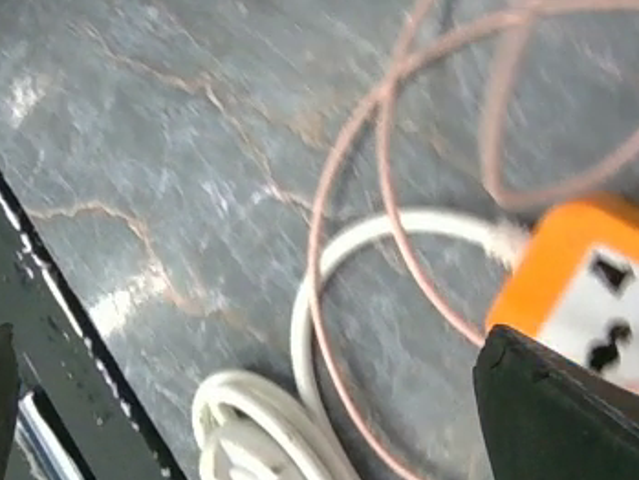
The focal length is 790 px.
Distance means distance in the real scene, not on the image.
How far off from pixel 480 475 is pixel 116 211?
172 millimetres

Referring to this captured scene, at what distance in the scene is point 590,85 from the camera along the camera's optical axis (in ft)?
0.765

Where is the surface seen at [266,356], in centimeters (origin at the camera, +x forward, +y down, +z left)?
(29.8, 4.4, 2.1)

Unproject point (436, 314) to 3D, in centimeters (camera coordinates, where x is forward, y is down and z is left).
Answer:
(26.5, 2.5, -3.8)

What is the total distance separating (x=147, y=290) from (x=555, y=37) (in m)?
0.180

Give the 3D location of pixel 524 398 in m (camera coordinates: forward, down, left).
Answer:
(0.125, 0.024, -0.031)

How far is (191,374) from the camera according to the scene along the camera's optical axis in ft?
1.036

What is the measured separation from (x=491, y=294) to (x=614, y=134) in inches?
2.36

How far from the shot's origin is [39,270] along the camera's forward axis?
0.343 m

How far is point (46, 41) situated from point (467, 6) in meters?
0.175

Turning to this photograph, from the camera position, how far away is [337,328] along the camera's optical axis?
0.283 m

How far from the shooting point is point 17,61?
32.9 cm

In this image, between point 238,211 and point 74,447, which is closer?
point 238,211

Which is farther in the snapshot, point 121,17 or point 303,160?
point 121,17

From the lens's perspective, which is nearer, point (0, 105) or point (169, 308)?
point (169, 308)

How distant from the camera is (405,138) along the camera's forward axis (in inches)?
10.24

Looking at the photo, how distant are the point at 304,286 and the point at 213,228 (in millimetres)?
45

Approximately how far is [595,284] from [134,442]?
0.209m

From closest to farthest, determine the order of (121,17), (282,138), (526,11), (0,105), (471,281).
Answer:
1. (526,11)
2. (471,281)
3. (282,138)
4. (121,17)
5. (0,105)

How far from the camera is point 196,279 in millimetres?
306

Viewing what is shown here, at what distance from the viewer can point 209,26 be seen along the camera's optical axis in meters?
0.285

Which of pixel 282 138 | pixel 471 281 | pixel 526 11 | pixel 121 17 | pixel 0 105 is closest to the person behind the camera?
pixel 526 11

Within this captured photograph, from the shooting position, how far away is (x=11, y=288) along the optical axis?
353 mm
